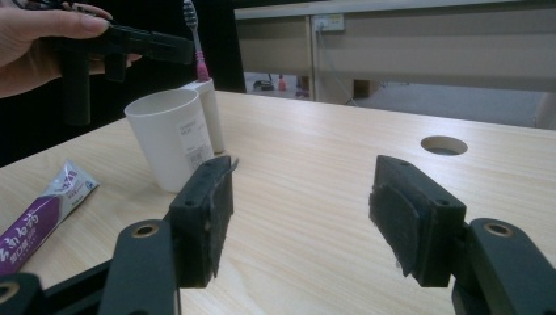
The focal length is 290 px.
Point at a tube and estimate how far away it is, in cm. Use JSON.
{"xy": [39, 210], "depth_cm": 27.0}
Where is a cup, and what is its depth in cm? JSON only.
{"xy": [171, 138], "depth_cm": 28.1}
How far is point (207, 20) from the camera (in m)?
1.273
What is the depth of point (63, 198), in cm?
29.6
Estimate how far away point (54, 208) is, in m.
0.285
